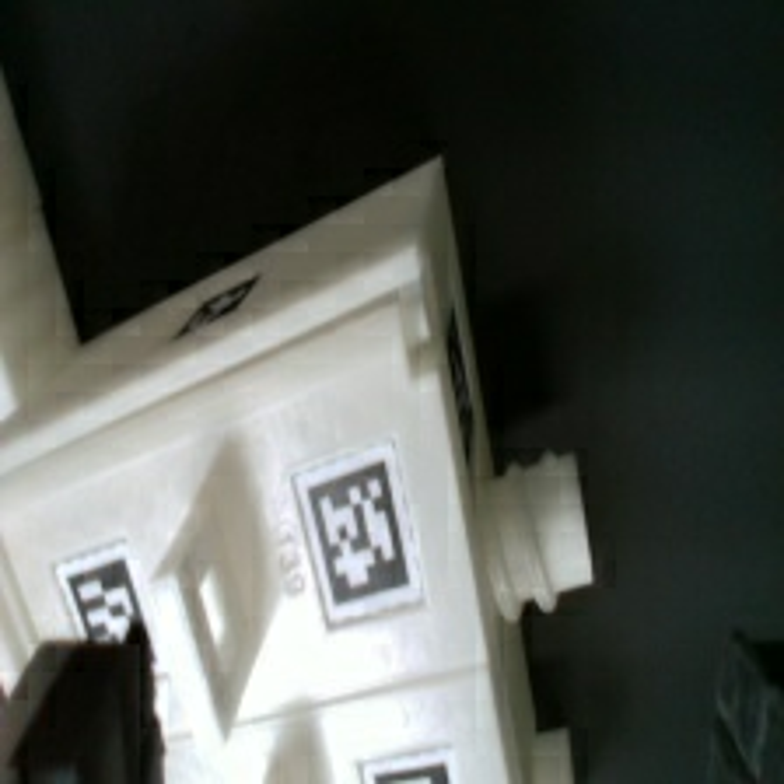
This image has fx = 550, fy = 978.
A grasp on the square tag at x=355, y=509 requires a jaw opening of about twenty-six millimetres.
